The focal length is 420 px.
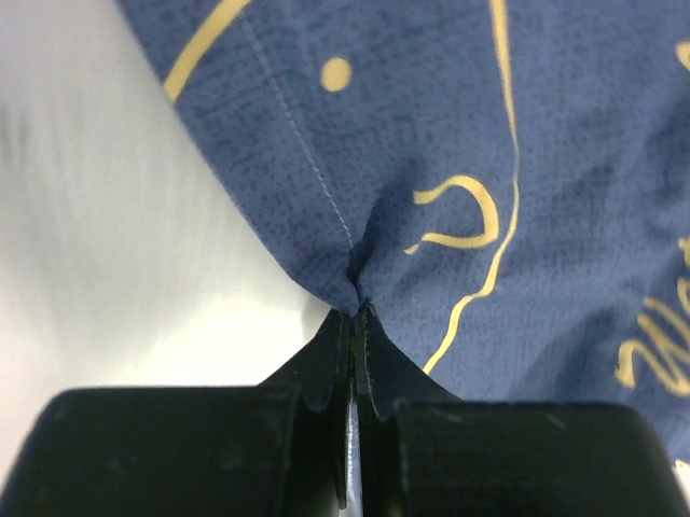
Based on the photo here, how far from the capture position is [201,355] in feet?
0.460

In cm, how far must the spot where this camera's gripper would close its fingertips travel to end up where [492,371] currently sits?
7.0

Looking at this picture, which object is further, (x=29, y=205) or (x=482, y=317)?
(x=482, y=317)

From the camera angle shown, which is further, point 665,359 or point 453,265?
point 665,359

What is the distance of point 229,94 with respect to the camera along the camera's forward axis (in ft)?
0.325

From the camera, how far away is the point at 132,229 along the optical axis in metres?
0.109

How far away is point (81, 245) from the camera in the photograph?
0.109m

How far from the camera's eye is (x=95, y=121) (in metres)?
0.093

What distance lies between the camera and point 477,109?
118 mm

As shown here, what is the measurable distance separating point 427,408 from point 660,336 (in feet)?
0.644

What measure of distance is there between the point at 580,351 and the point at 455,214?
0.099m

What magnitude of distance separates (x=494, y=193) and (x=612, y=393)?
12.1cm

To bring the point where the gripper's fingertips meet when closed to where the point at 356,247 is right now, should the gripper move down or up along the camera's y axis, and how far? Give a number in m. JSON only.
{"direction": "up", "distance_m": 0.023}

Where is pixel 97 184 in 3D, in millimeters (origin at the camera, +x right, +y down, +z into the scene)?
(-61, -18, 101)

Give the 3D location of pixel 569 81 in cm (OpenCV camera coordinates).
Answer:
(6.3, -5.1, 12.0)

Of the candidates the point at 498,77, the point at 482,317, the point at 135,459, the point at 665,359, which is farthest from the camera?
the point at 665,359

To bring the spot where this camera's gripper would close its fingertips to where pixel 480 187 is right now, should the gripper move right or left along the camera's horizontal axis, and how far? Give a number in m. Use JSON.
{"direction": "right", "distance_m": 0.039}

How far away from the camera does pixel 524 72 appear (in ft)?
0.381

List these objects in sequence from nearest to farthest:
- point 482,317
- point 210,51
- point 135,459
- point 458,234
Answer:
1. point 135,459
2. point 210,51
3. point 458,234
4. point 482,317

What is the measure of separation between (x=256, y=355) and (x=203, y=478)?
0.392 feet

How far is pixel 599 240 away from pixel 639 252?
0.073 feet

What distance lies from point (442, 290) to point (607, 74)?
8.1cm

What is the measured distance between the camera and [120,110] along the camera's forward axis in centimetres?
9.3

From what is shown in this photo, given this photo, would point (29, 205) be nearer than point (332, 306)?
Yes

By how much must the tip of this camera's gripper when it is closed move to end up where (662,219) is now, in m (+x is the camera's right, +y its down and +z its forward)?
(0.113, -0.034, 0.002)

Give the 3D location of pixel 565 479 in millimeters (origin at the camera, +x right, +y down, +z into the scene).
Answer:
(15, 16, 30)

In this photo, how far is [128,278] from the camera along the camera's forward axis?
0.118 meters
